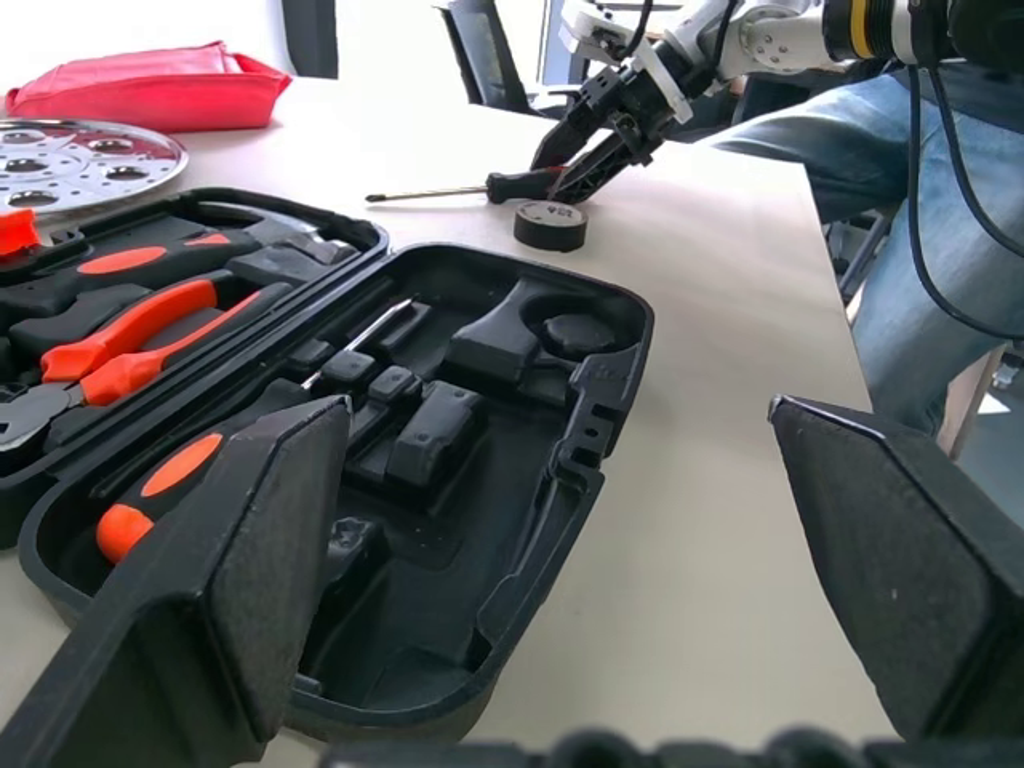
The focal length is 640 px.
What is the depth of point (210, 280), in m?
0.28
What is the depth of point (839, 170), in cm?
90.9
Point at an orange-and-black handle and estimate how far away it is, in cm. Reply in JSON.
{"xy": [162, 488], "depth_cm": 17.7}
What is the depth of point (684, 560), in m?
0.20
